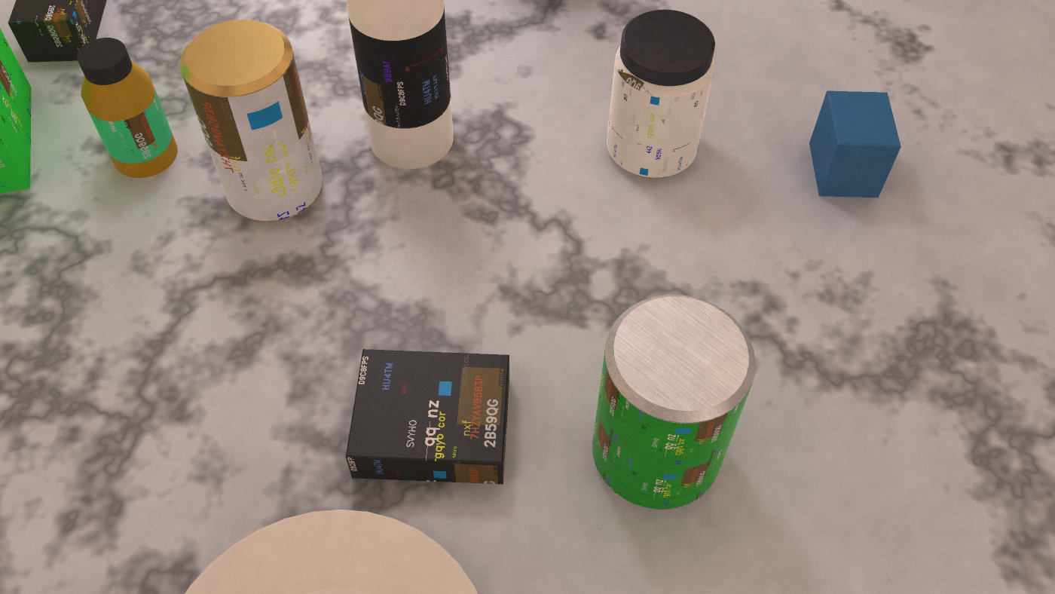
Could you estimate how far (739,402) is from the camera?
1.580 ft

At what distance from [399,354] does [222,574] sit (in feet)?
0.500

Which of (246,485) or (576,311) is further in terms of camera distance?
(576,311)

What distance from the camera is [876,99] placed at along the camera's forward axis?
67.6cm

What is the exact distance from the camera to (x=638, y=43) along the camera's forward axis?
0.634 m

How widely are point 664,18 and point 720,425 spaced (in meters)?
0.290

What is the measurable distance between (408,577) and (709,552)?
6.43 inches

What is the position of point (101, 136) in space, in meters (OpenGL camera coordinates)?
(-0.286, 0.108, -0.675)

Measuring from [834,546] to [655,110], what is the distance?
28.6cm

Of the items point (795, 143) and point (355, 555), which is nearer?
point (355, 555)

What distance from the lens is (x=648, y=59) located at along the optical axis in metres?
0.626

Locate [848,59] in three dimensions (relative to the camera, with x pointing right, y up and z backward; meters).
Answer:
(0.248, 0.184, -0.777)

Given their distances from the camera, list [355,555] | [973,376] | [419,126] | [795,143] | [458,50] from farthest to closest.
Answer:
[458,50] → [795,143] → [419,126] → [973,376] → [355,555]

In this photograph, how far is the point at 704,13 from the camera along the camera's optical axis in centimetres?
80.6

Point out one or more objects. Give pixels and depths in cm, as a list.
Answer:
- can (670,399): 47.7 cm
- block (854,144): 65.3 cm

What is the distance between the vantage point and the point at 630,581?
1.767 ft

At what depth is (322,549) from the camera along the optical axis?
534 millimetres

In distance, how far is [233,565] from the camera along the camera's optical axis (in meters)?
0.523
